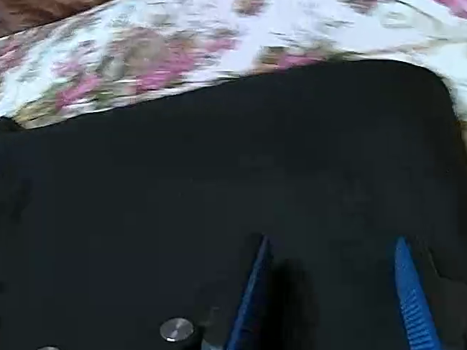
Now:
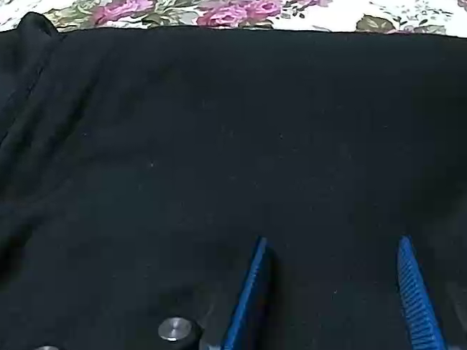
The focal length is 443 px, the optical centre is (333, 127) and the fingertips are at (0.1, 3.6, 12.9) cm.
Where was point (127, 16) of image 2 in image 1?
[80, 98]
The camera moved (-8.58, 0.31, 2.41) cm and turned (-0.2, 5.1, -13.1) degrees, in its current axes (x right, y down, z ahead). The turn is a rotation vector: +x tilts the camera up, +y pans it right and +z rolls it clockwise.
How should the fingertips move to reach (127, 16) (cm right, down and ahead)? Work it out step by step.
In image 1: (80, 98)
Lens distortion: too large to triangulate
Depth ≈ 30.0 cm
Right of the camera ≈ -15.5 cm
Down from the camera ≈ -8.4 cm
Offset = (right, down, depth) − fingertips = (-15.5, -8.4, 30.0) − (0.1, 3.6, 12.9) = (-15.6, -12.0, 17.1) cm
Is that point where the fingertips would close? no
